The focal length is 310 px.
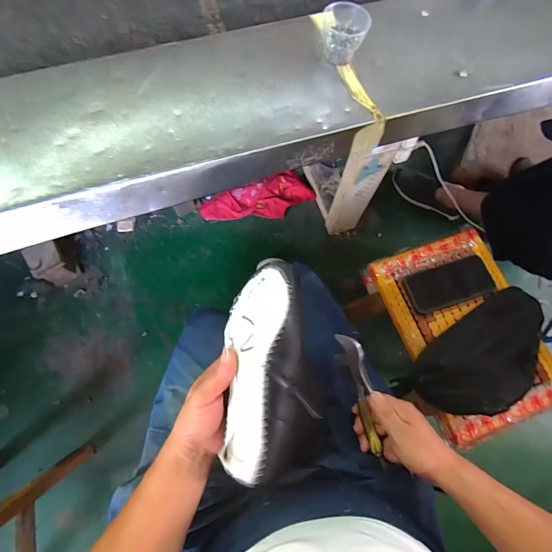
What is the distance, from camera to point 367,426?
1.430 ft

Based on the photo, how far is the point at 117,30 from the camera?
0.53 m

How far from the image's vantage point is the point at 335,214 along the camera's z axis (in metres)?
0.98

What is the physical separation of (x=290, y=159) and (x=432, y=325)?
1.310 feet

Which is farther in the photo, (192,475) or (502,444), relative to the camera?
(502,444)

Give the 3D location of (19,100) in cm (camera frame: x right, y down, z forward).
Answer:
(-35.5, -24.2, 43.1)

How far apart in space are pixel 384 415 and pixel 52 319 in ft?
3.54

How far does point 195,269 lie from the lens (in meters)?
1.11

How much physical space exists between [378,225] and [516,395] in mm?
737

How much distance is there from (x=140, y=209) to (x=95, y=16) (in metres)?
0.39

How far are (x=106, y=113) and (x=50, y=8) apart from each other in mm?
316

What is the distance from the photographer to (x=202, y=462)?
34.5cm

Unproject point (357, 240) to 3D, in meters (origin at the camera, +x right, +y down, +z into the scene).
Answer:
(0.303, -0.131, 1.160)

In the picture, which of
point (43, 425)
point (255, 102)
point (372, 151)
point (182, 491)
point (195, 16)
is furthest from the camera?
point (43, 425)

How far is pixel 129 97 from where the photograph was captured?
43.7cm

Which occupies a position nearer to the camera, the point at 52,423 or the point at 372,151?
the point at 372,151

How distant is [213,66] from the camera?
0.45 m

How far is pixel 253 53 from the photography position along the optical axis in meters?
0.45

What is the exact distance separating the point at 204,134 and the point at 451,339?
1.622 ft

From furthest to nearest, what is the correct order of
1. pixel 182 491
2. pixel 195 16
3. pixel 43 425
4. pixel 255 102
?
1. pixel 43 425
2. pixel 195 16
3. pixel 255 102
4. pixel 182 491

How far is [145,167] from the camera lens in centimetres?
40.5

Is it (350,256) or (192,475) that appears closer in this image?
(192,475)

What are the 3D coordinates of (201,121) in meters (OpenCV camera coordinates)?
(-0.102, -0.212, 0.427)
